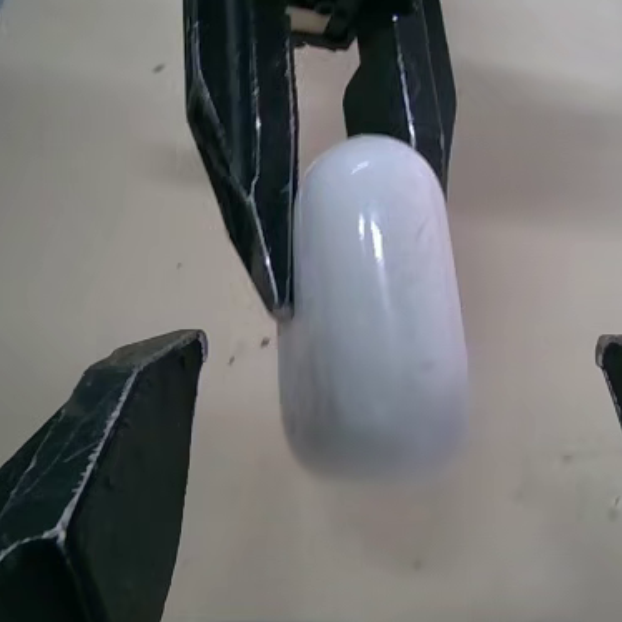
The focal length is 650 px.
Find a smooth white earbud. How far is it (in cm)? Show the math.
Pixel: (371, 345)
Endpoints: (372, 137), (372, 476)
Apparent size = 476 − 137 = 339 px
Actual size ≈ 4.9 cm
Depth = focal length × actual size ÷ apparent size = 650 × 4.9 ÷ 339 = 9.4 cm
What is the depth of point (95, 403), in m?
0.071
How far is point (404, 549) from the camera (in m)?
0.144
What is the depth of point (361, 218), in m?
0.092
